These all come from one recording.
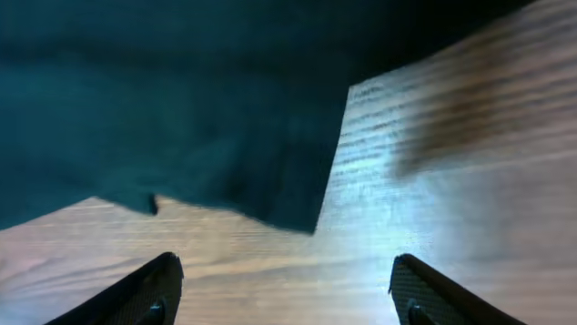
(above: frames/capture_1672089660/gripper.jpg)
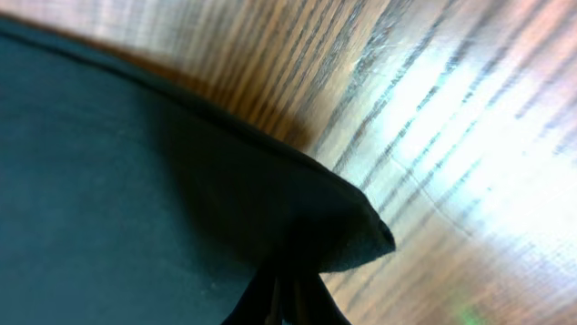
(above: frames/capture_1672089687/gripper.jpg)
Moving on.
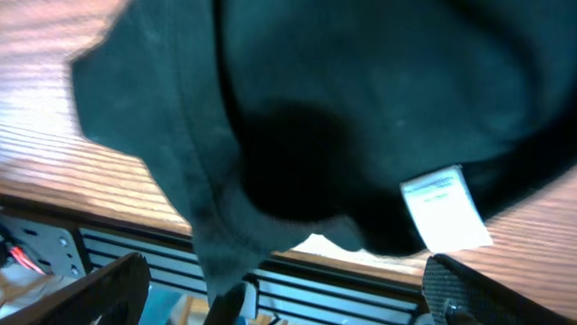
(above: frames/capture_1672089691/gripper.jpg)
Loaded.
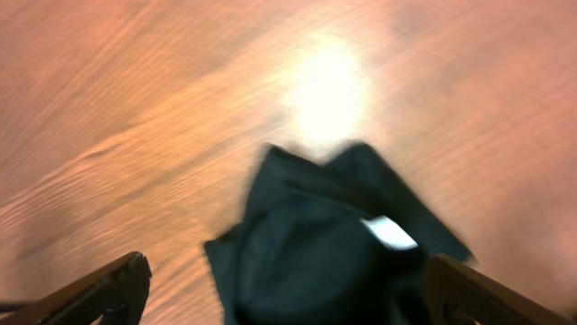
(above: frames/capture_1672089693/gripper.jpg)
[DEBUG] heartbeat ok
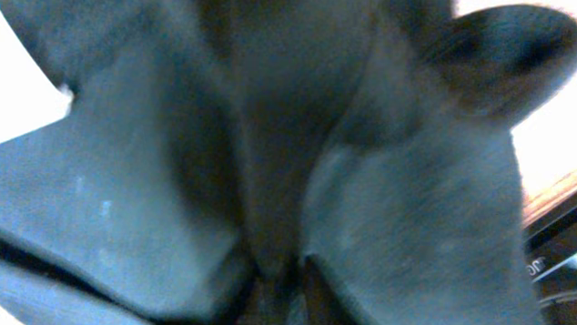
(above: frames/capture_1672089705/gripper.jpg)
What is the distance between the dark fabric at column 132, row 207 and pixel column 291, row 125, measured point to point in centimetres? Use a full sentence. The distance separating the dark fabric at column 132, row 207 and pixel column 291, row 125 is roughly 10.0 cm.
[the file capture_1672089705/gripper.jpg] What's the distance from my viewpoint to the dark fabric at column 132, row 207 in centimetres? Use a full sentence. Relative to the camera, the dark fabric at column 132, row 207 sits at a depth of 16.2 cm.
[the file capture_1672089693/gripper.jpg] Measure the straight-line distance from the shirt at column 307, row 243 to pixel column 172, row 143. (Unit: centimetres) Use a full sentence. The distance separating the shirt at column 307, row 243 and pixel column 172, row 143 is roughly 18.9 cm.
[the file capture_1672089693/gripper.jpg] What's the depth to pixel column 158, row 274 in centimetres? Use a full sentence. The distance between the camera and pixel column 158, row 274 comes out to 34.9 cm.
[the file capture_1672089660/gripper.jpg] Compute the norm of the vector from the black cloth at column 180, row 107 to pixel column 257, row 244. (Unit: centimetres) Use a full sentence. Measured point to point, the black cloth at column 180, row 107 and pixel column 257, row 244 are 8.1 cm apart.
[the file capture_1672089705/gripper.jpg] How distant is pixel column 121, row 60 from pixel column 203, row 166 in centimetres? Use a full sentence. Pixel column 203, row 166 and pixel column 121, row 60 are 6.0 cm apart.
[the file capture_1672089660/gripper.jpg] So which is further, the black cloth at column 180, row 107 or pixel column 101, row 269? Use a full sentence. Ranking the black cloth at column 180, row 107 and pixel column 101, row 269 by depth, the farther comes out as pixel column 101, row 269.
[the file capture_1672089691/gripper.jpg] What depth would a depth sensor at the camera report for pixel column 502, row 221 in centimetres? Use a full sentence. The scene depth at pixel column 502, row 221 is 20.4 cm.
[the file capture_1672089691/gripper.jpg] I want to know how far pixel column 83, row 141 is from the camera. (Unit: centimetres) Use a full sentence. Pixel column 83, row 141 has a depth from the camera of 24.4 cm.
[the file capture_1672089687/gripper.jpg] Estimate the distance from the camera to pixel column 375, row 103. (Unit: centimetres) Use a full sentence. Seen from the camera, pixel column 375, row 103 lies at a depth of 9.1 cm.
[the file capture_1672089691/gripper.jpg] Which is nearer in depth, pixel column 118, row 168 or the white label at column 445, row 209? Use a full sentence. Weighing pixel column 118, row 168 against the white label at column 445, row 209 for camera distance, the nearer is the white label at column 445, row 209.
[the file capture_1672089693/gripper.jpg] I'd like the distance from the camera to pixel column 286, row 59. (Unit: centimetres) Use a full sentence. From the lens, pixel column 286, row 59 is about 31.0 cm away.
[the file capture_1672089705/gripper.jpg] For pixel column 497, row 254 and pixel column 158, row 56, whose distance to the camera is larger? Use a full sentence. Given pixel column 497, row 254 and pixel column 158, row 56, the farther one from the lens is pixel column 497, row 254.
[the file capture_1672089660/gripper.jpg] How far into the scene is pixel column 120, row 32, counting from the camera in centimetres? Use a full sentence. Pixel column 120, row 32 sits 10.6 cm from the camera.
